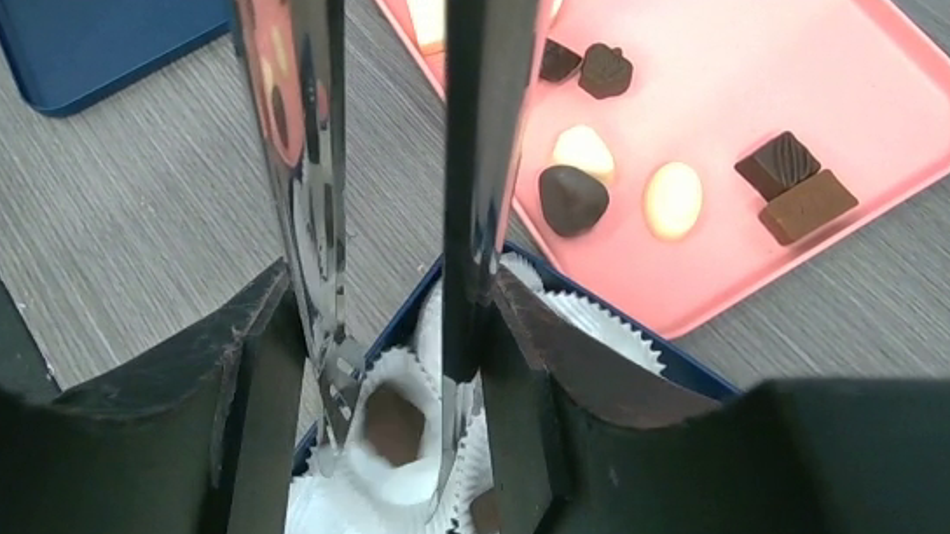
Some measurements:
Looking from the tray at pixel [750, 27] in the image, is the mid-brown chocolate block at pixel [819, 198] up or down? Format: JSON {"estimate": "down"}
Is a gripper opening of 0.05m too small to fit around the mid-brown chocolate block at pixel [819, 198]? Format: JSON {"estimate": false}
